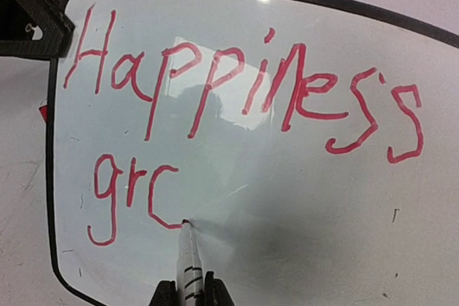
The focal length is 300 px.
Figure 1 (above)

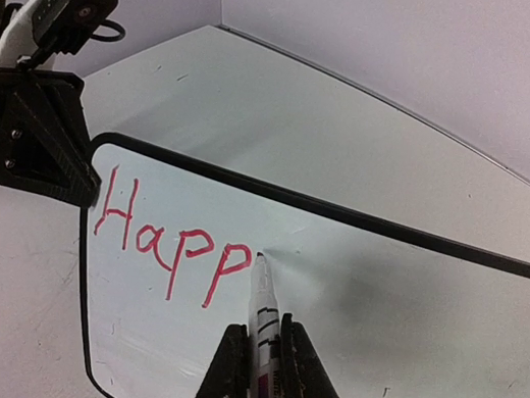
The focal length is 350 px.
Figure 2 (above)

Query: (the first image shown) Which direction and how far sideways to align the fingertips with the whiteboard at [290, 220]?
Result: For the whiteboard at [290, 220]: 1.7 inches right.
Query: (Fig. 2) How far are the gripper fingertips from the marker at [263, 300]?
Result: Estimated at 0.7 inches.
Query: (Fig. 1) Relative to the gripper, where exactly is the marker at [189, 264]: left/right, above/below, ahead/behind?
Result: Move the gripper 0.1 inches left, 0.2 inches up and 0.4 inches forward.
